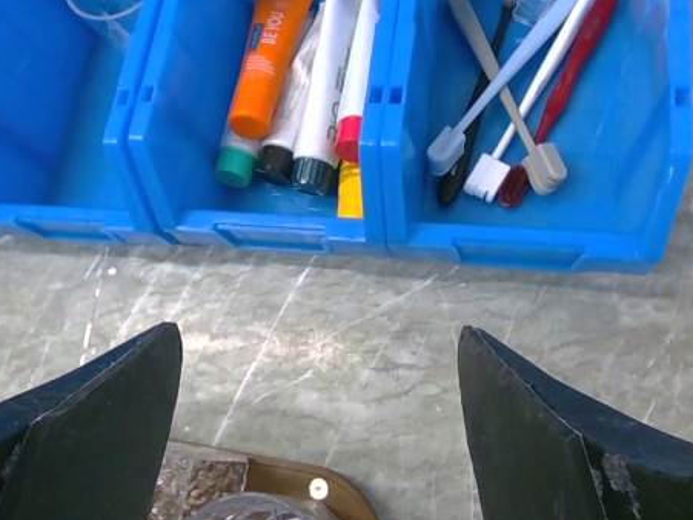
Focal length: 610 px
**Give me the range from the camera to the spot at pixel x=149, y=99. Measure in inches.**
It's roughly 14.5 in from the lens.

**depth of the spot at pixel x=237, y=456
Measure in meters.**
That's 0.372 m.

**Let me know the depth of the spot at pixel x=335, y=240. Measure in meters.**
Its depth is about 0.375 m.

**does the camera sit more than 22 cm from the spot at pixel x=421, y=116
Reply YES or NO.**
YES

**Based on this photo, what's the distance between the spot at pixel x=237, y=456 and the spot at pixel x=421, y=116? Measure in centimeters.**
Approximately 24.1 cm.

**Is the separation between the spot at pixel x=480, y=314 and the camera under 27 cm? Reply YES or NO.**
NO

